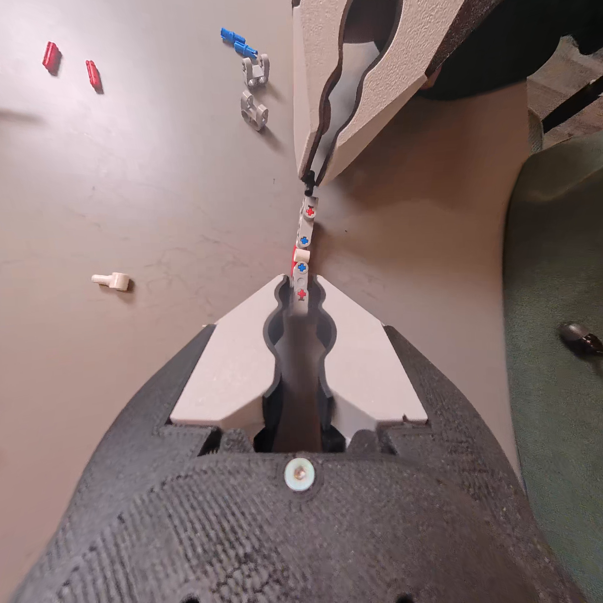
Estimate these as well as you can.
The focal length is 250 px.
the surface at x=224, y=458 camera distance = 0.052 m
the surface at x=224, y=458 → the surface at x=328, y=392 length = 0.031 m
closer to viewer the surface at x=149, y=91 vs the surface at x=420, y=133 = the surface at x=149, y=91
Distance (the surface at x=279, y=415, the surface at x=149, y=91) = 0.210 m
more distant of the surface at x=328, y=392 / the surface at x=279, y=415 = the surface at x=279, y=415
